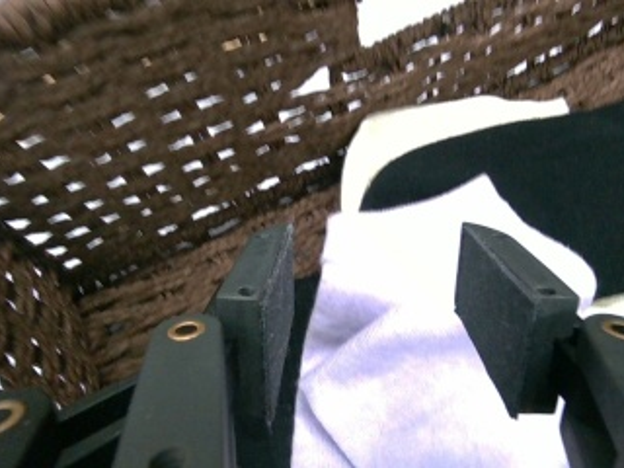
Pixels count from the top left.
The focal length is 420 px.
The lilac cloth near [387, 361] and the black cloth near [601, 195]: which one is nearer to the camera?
The lilac cloth.

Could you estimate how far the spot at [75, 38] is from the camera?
The depth is 11.6 cm.

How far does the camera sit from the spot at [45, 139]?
Roughly 13.4 cm.

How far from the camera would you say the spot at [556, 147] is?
16.8 cm.

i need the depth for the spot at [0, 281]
I'd say 13.7 cm.

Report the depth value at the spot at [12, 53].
Roughly 11.2 cm.

